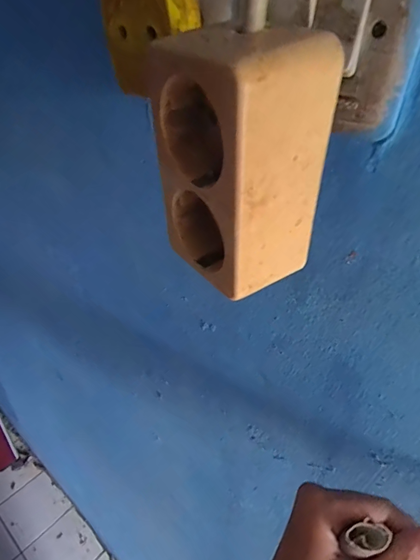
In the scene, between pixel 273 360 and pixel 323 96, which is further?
pixel 273 360

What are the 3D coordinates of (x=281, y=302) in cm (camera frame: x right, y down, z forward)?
(4.8, 1.5, 24.1)

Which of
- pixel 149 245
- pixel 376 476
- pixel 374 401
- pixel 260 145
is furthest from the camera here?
pixel 149 245

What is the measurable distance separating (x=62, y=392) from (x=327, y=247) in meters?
1.293

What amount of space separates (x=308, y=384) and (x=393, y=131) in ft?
0.569

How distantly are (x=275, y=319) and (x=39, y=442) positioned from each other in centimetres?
143.0

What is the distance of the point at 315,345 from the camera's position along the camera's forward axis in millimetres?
239

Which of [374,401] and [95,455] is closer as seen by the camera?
[374,401]

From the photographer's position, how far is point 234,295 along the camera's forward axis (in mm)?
153

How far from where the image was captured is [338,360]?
9.08 inches

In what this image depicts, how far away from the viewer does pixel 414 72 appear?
142 millimetres

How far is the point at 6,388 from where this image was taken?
1.264 m

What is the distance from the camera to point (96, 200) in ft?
2.220

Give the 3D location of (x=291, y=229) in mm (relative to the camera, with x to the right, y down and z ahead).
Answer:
(34, -21, 148)

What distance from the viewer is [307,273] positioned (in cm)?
21.8

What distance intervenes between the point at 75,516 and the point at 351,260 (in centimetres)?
152.6

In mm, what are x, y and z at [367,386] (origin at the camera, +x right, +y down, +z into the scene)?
(99, 67, 224)

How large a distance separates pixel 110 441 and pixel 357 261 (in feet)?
4.274

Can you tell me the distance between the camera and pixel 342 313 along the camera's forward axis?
21.5 cm

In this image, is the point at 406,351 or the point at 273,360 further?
the point at 273,360

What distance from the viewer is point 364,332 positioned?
0.210m

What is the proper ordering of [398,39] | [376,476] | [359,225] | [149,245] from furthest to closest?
[149,245] > [376,476] > [359,225] > [398,39]

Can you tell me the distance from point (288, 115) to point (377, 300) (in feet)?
0.409
